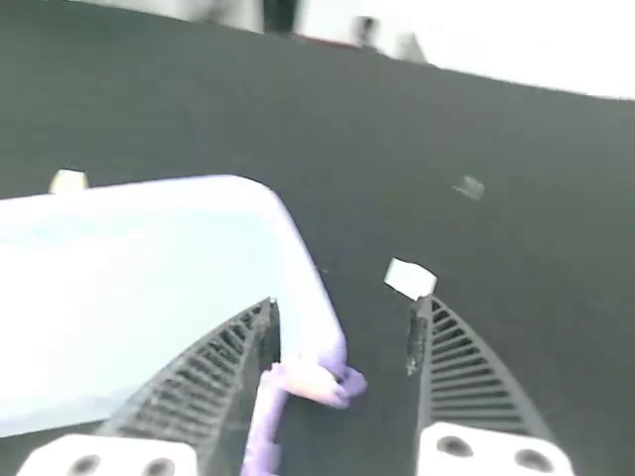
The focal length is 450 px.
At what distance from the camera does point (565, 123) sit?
15.11 inches

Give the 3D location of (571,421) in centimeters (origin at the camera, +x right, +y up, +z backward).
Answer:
(13.7, -10.0, -23.8)

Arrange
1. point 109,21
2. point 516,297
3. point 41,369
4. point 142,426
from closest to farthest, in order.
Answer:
point 142,426, point 41,369, point 516,297, point 109,21

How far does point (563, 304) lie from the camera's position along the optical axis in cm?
28.0

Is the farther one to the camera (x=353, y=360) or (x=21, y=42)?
(x=21, y=42)

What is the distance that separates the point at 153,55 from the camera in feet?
1.13

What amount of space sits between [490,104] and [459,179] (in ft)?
0.33

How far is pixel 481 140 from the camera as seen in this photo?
1.161ft

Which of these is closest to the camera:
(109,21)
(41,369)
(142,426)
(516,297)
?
(142,426)

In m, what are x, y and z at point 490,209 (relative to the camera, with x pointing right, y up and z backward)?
(0.125, 0.016, -0.316)

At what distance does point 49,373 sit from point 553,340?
269 millimetres

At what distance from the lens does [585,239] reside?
313 mm

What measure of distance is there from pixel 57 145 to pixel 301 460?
0.23 m

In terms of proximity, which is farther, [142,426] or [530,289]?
[530,289]

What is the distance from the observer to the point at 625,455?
232 mm

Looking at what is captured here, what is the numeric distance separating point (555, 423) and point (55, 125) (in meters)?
0.34

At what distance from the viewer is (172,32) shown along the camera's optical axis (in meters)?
0.36

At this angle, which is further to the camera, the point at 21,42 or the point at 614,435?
the point at 21,42

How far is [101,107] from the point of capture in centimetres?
30.3

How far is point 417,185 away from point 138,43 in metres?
0.24

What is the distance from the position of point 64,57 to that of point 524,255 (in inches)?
13.76

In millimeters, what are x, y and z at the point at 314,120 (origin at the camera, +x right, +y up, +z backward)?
(2, 83, -333)

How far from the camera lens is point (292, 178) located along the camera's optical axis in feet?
0.98
